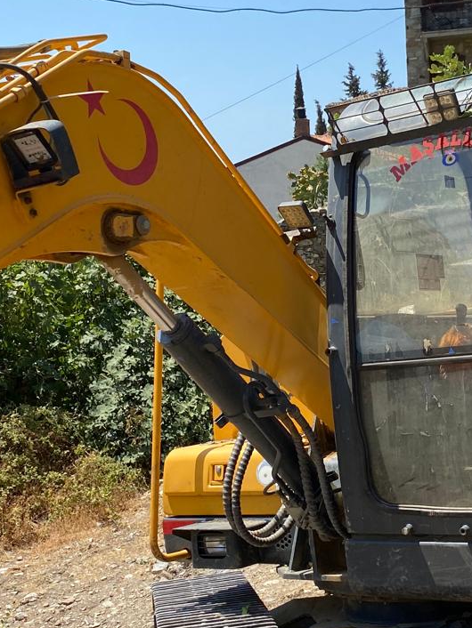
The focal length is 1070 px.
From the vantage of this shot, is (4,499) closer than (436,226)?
No

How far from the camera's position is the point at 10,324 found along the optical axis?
12.9 m

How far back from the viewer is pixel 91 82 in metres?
3.36

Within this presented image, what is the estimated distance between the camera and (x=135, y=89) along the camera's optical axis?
138 inches

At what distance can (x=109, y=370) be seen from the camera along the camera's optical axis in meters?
12.6

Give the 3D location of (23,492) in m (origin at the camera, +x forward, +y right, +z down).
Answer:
(11.17, -2.17, 1.82)

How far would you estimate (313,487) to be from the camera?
4.04 metres

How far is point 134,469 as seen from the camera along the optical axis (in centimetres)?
1186

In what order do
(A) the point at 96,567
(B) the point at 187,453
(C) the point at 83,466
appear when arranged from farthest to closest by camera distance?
(C) the point at 83,466, (A) the point at 96,567, (B) the point at 187,453

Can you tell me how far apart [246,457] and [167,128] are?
145 cm

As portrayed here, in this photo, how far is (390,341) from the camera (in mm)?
3769

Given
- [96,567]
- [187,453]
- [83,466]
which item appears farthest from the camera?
[83,466]

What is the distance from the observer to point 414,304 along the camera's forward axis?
372 cm

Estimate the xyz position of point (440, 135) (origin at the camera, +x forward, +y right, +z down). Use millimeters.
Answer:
(3687, 717, -627)

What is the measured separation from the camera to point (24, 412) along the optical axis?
12018 millimetres

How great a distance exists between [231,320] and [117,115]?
92 cm

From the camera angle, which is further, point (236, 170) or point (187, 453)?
point (187, 453)

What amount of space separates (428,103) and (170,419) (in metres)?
8.56

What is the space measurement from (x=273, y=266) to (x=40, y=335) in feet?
30.4

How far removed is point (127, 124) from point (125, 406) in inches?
355

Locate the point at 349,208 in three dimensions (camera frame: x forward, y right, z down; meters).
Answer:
(3.90, 0.42, -0.39)

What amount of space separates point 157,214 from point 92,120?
41cm

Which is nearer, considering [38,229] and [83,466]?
[38,229]
